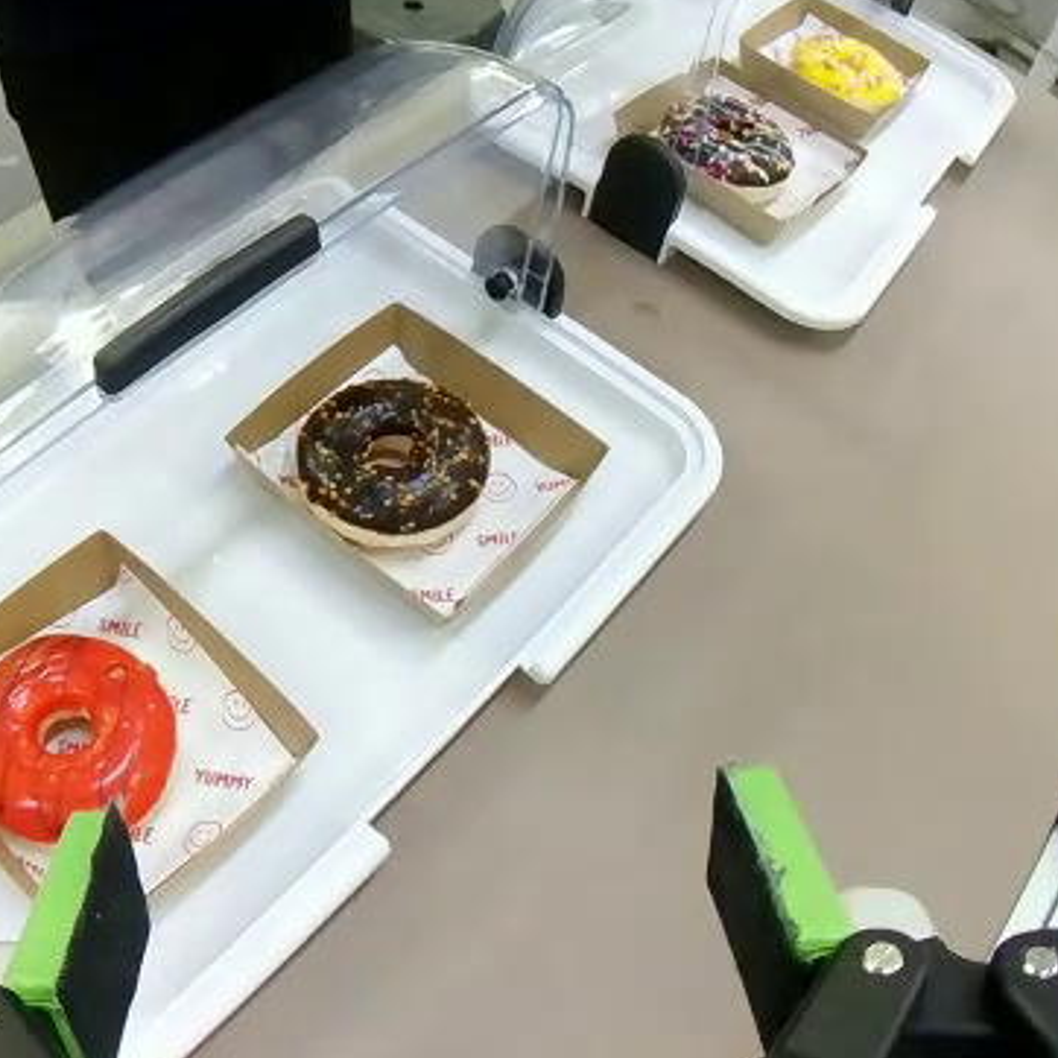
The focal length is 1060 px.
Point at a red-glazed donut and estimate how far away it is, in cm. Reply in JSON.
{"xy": [59, 679], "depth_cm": 42.1}
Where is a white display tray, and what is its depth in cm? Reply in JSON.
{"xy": [390, 679], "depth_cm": 47.0}
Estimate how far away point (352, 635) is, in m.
0.480
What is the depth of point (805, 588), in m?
0.517
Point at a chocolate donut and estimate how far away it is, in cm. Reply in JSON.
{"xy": [390, 451], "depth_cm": 50.5}
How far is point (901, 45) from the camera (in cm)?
77.8
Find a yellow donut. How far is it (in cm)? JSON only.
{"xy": [846, 65], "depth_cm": 73.6}
